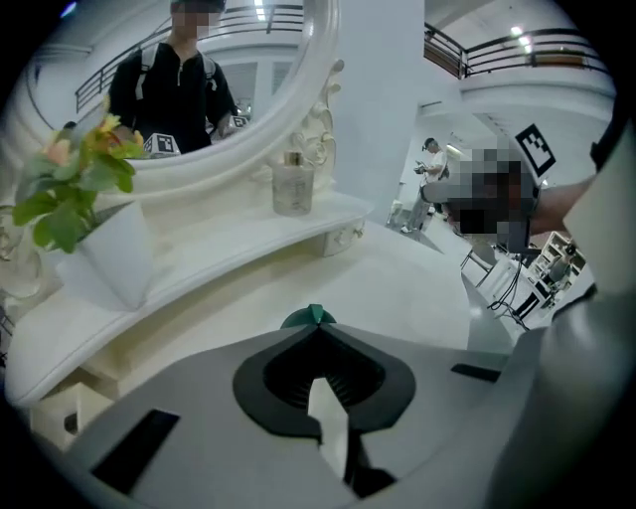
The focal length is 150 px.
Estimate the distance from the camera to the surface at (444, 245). The z-distance from the camera to the surface at (444, 245) is 2412 millimetres.
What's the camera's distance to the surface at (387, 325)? Along the camera's viewing axis, the surface at (387, 325) is 193 millimetres out.
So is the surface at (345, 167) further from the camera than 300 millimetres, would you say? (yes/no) yes
